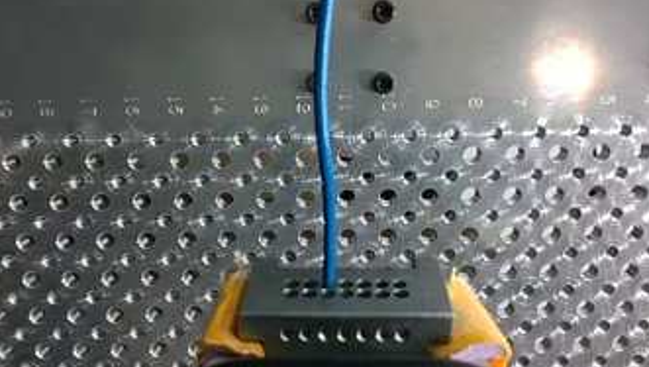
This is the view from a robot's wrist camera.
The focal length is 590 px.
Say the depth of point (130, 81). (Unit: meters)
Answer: The camera is 0.278 m from point (130, 81).
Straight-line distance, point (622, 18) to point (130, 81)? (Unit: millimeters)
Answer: ~224 mm
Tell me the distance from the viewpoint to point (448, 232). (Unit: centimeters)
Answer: Roughly 28.9 cm.
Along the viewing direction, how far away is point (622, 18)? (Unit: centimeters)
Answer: 26.5 cm from the camera.
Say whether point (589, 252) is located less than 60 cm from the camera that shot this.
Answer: yes
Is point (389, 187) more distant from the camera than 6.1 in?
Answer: yes
